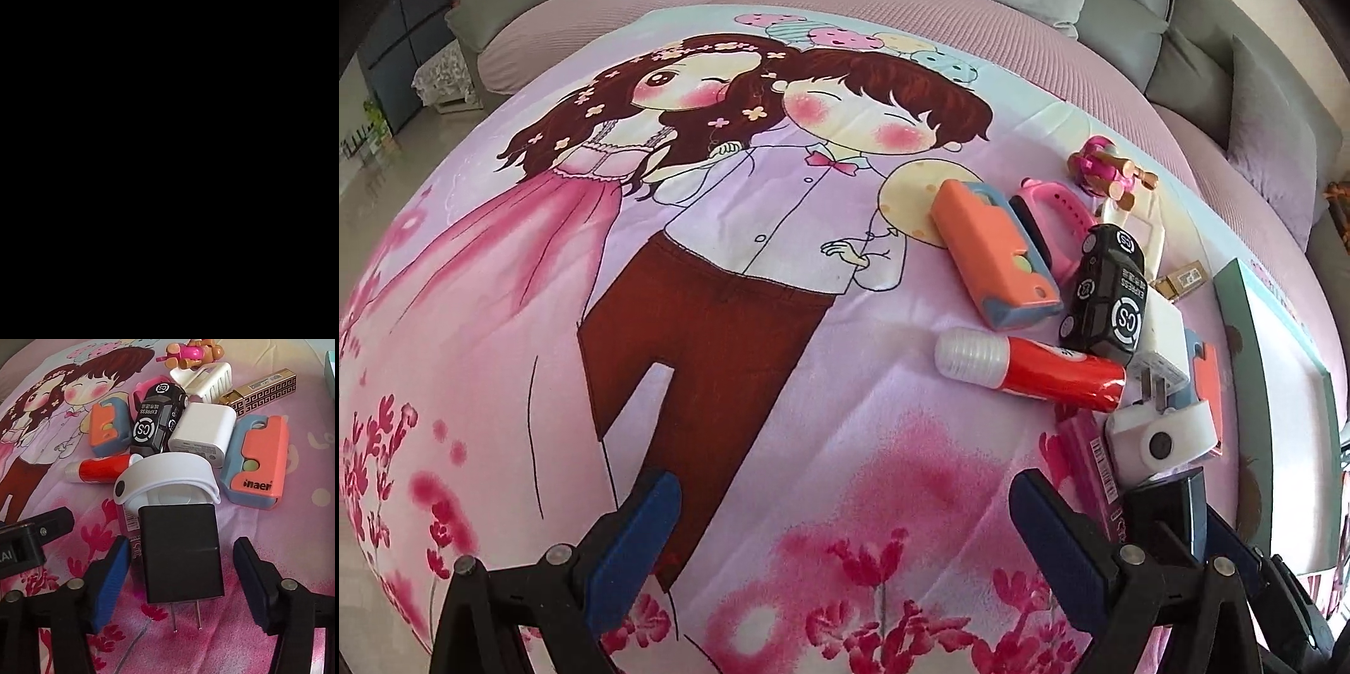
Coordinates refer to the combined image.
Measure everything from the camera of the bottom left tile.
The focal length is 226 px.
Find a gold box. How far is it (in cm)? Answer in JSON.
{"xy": [264, 389], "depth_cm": 17.6}
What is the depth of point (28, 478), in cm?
21.1
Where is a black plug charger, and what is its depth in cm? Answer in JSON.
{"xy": [180, 552], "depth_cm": 10.9}
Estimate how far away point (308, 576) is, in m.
0.109
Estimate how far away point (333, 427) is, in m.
0.157
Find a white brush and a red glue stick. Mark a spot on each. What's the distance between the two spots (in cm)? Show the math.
White brush: at (204, 378), depth ≈ 18.8 cm
Red glue stick: at (103, 469), depth ≈ 16.3 cm
Gap in the image plane ≈ 11.6 cm
Depth gap = 18.8 − 16.3 = 2.5 cm
Distance = √(gap in the image plane² + depth gap²) = √(11.6² + 2.5²) = 11.9 cm
